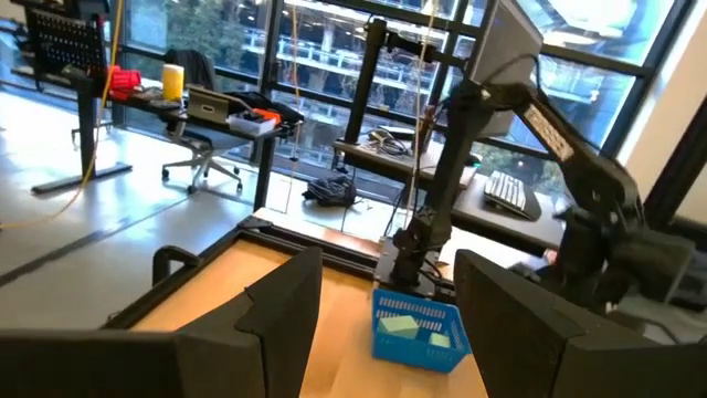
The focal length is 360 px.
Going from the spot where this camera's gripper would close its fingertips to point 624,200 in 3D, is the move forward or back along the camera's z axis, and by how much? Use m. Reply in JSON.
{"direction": "forward", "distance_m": 0.338}

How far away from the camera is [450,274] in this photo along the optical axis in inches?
33.20

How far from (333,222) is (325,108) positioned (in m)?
1.266

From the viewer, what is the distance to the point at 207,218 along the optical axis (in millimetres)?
2562

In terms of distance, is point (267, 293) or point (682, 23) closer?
point (267, 293)

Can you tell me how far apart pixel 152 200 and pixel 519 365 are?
9.774 feet

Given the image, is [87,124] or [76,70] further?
[87,124]

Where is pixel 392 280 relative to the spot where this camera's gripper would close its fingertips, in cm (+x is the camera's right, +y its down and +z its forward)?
(6.2, 13.6, 60.5)

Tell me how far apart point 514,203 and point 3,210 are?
274.5cm

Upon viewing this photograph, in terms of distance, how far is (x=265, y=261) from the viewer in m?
0.718

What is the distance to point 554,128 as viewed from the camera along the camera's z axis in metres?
0.520

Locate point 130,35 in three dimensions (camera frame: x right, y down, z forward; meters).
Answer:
(-2.296, -1.691, 3.591)

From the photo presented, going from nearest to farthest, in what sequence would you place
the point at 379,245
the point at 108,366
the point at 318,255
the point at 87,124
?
the point at 108,366 < the point at 318,255 < the point at 379,245 < the point at 87,124

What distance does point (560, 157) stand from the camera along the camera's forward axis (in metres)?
0.513

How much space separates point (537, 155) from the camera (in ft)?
10.657

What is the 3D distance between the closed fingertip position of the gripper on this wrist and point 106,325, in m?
0.509

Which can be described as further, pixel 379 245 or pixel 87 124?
pixel 87 124

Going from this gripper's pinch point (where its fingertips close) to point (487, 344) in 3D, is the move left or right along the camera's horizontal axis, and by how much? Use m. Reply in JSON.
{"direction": "right", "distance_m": 0.021}

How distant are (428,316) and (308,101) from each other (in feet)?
10.364

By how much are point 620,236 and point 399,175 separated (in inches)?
28.41

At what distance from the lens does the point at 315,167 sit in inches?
143.59

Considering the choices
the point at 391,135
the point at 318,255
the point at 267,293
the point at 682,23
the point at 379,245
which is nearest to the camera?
the point at 267,293

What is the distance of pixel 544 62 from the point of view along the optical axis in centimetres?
306.0

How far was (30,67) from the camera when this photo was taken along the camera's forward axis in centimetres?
196.4

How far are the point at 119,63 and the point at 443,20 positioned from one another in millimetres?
3278

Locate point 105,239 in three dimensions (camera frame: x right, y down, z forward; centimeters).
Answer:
(-146.7, 21.5, 206.5)

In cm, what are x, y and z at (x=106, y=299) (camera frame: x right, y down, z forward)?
(-116.9, 45.1, 165.2)
